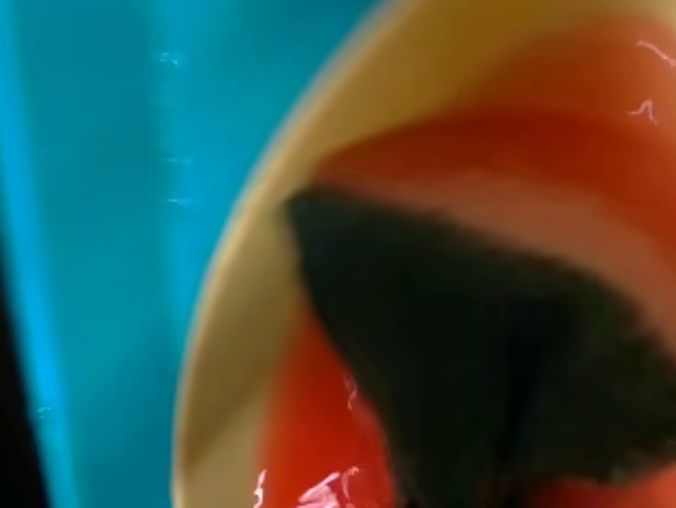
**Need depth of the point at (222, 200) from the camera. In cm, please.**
About 10.5 cm from the camera.

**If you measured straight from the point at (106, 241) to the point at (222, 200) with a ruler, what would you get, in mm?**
That's roughly 17 mm.

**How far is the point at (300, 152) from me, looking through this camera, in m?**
0.095 m.

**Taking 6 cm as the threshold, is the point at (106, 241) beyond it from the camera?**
yes

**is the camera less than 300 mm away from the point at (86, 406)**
yes

